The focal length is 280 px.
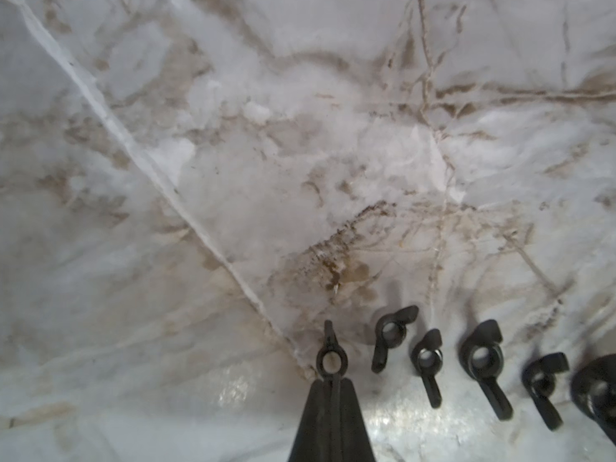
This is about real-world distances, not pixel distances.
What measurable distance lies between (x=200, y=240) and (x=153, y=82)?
6.3cm

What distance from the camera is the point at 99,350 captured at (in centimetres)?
11.9

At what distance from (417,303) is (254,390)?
0.073 metres

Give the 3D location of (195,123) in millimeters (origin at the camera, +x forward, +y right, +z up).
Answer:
(118, -45, 40)

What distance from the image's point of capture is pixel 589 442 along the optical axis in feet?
0.341

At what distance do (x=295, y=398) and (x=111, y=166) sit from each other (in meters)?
0.114

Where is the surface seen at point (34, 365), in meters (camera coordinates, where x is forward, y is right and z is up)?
(0.120, -0.107, -0.050)

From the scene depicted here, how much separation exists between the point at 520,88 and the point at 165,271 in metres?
0.162

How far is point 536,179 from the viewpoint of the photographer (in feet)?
0.358

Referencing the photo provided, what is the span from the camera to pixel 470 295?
0.359ft

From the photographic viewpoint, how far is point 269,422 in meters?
0.113

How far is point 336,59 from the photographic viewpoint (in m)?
0.116

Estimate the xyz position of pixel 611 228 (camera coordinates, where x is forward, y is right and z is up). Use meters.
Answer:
(0.106, 0.127, 0.001)

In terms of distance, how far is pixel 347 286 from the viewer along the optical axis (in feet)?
0.370

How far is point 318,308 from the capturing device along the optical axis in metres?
0.113

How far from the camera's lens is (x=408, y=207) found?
0.112m

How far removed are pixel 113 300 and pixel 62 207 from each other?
0.040m

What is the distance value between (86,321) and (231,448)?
7.5 cm
